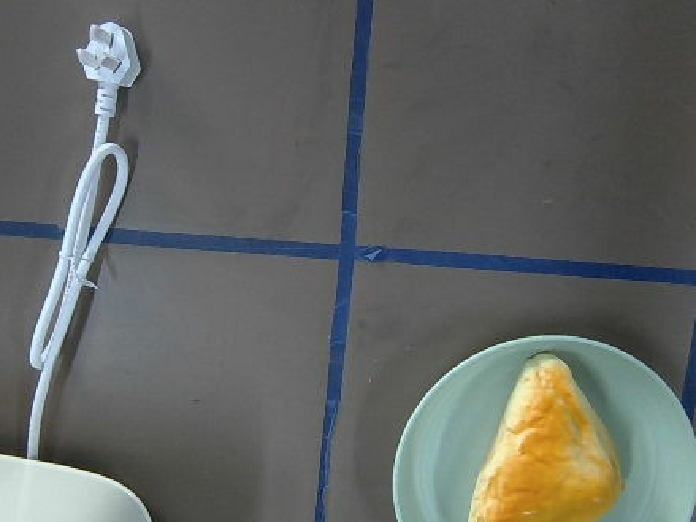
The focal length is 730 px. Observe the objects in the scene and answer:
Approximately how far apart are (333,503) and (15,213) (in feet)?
0.949

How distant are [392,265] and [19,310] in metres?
0.250

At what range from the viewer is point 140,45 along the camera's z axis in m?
0.456

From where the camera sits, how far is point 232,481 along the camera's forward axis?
19.72 inches

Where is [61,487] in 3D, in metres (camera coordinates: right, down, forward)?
(-0.180, 0.142, 0.450)

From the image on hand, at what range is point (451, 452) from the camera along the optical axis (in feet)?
1.610

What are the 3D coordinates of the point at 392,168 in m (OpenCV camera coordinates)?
(0.028, -0.059, 0.469)

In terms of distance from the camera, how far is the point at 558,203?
0.473m

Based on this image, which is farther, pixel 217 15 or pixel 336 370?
pixel 336 370

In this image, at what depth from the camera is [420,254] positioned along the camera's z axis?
478 mm

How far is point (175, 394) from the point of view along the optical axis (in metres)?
0.491

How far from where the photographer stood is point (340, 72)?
46.0 cm

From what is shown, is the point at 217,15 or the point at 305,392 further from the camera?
the point at 305,392

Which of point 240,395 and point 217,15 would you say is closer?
point 217,15

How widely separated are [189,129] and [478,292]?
0.701 feet

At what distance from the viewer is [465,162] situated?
469 millimetres

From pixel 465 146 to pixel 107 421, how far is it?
0.988ft

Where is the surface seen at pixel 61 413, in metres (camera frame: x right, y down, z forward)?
(-0.196, 0.104, 0.493)

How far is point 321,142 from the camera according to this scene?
466 millimetres

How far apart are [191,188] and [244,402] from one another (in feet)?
0.485

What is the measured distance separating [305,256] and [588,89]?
0.676ft
